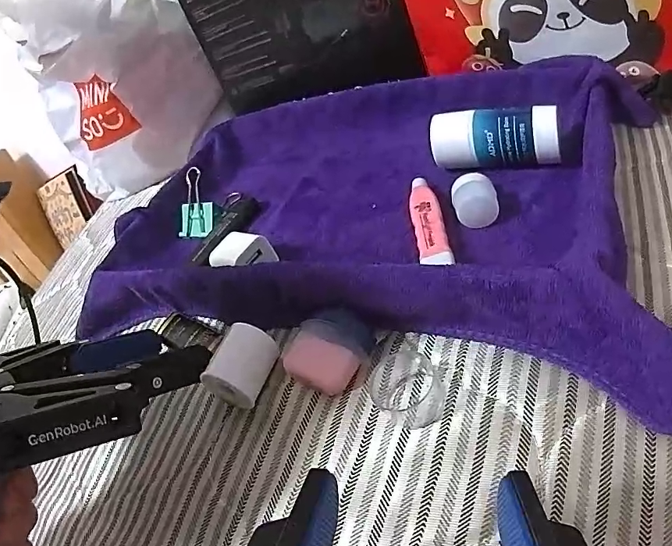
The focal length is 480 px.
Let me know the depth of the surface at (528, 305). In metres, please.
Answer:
Approximately 0.165 m.
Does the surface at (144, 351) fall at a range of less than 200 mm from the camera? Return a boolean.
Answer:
false
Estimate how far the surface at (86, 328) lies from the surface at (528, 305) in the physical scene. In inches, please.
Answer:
approx 12.2 in
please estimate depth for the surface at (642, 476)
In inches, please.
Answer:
The surface at (642, 476) sits about 5.0 in away.
